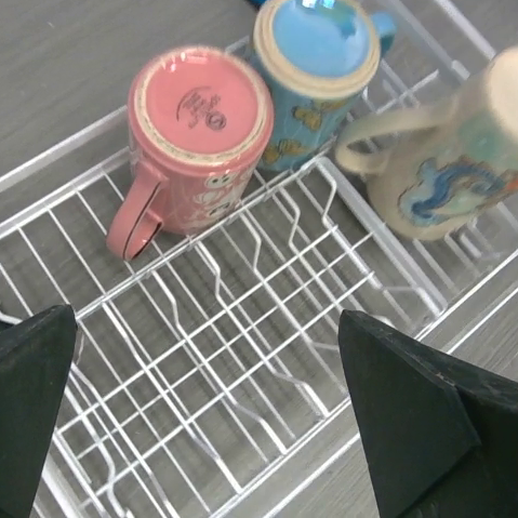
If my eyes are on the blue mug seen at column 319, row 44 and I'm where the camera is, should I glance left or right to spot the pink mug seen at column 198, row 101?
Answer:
left
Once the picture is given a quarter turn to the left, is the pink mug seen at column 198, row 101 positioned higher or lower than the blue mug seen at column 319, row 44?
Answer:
lower
